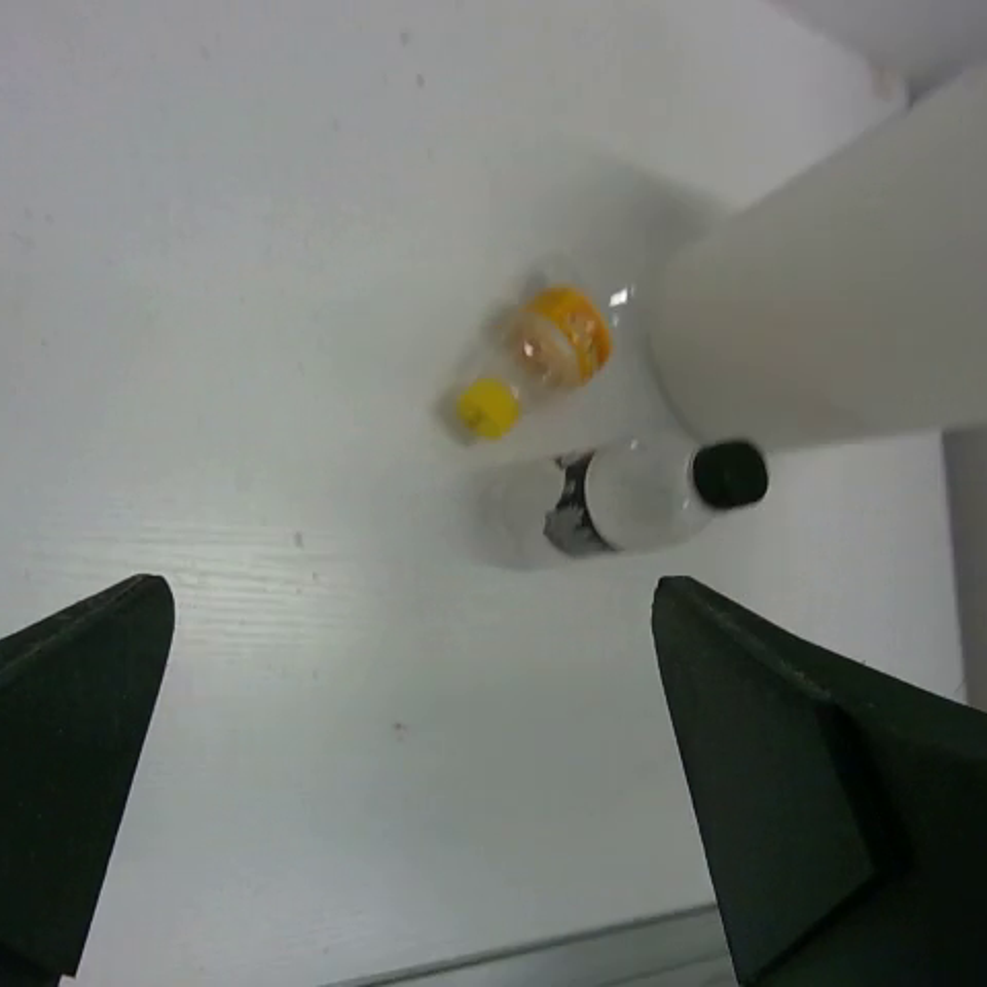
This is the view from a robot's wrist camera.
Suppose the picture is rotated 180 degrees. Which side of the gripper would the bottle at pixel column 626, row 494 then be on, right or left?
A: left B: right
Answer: A
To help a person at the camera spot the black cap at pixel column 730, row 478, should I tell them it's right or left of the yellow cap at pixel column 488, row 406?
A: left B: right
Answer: B
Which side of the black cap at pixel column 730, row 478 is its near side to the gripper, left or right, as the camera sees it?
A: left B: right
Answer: A
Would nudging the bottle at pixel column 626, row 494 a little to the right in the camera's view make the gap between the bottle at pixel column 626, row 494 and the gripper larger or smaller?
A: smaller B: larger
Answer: B
